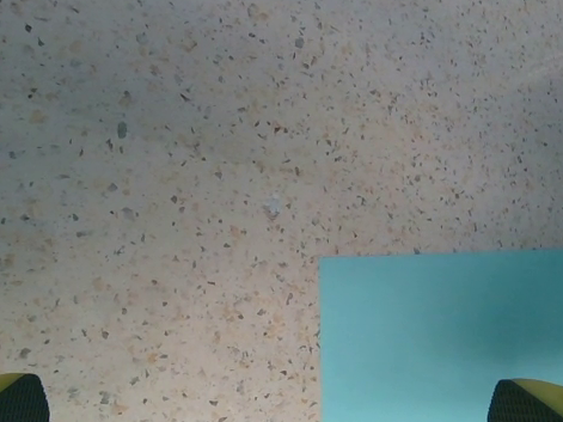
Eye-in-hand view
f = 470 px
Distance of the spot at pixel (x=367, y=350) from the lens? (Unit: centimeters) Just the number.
20.6
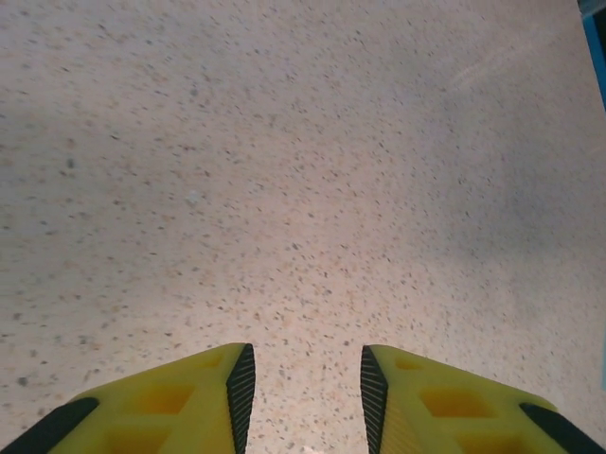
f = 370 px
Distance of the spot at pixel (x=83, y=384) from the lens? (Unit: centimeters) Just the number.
17.3
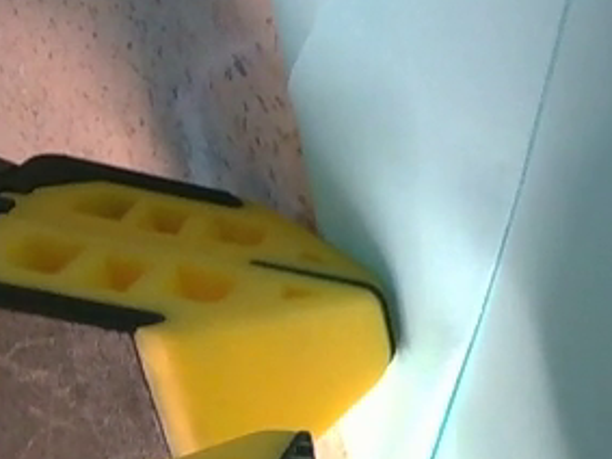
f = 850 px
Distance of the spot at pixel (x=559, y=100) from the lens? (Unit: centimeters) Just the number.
9.0
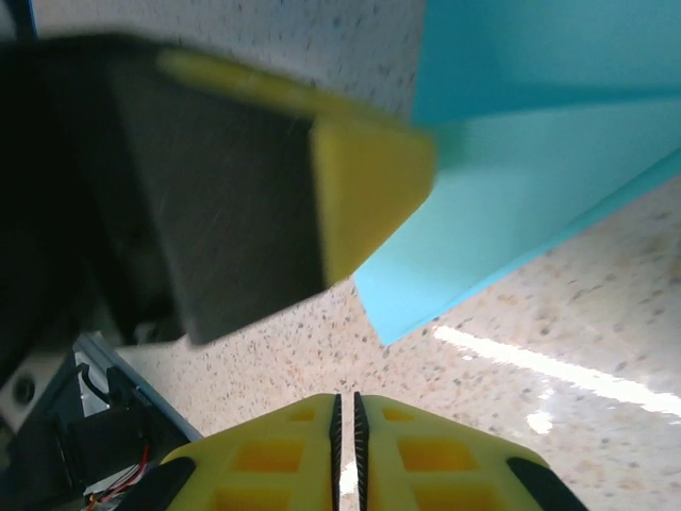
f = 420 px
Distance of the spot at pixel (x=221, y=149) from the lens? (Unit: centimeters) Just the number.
7.2
